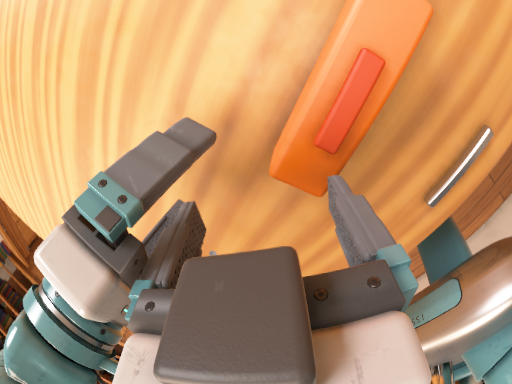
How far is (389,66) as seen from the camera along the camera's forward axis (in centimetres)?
10.8

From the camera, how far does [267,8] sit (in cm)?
13.7

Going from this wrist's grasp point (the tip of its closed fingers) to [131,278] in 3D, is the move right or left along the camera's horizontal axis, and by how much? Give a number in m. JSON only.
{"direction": "left", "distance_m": 0.071}

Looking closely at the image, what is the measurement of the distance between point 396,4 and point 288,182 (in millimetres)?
156

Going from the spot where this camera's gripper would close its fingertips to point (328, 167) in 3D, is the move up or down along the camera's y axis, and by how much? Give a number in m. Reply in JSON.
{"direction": "up", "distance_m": 0.028}

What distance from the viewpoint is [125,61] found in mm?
178

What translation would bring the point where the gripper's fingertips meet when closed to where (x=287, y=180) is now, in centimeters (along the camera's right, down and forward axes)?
(2.0, -1.9, 1.7)

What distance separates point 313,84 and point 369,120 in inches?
1.80

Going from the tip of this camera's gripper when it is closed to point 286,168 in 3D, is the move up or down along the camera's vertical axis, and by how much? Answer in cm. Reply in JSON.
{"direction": "up", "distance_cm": 2.8}

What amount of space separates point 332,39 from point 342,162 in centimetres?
8.9

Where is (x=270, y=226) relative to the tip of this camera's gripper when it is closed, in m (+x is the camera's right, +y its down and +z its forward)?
(0.014, 0.034, 0.122)

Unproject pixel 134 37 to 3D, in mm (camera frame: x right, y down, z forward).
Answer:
(-122, -155, 162)

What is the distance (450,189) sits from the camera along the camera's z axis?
196mm

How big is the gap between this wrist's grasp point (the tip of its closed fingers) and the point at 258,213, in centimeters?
11.3

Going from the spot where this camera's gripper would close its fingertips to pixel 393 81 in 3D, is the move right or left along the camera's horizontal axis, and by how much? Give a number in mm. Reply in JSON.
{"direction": "right", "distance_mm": 85}

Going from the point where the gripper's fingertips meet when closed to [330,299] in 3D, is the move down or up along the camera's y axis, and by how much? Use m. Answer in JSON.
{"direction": "down", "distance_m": 0.023}

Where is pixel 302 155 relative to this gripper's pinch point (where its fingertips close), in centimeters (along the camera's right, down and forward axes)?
(2.9, -3.6, 0.2)

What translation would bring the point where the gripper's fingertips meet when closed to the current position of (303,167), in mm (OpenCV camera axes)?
(31, -28, 8)

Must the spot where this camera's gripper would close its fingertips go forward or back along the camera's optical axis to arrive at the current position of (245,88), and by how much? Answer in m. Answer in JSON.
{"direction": "forward", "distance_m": 0.026}

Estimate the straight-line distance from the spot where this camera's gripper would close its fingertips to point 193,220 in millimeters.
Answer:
50
